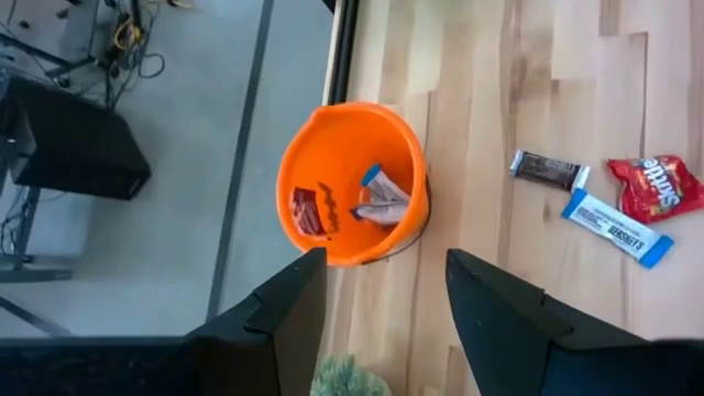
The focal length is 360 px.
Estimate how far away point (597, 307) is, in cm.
35.4
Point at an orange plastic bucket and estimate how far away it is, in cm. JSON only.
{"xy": [355, 136], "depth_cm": 41.5}
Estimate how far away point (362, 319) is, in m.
0.47
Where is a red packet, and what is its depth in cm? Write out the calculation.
Pixel: (663, 191)
Edges: (654, 158), (659, 220)
Size in pixels = sqrt((659 - 654)^2 + (220 - 158)^2) = 62 px
Physical size: about 5.9 cm
Depth = focal length * physical size / size in pixels = 360 * 5.9 / 62 = 34.3 cm
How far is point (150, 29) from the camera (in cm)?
235.0
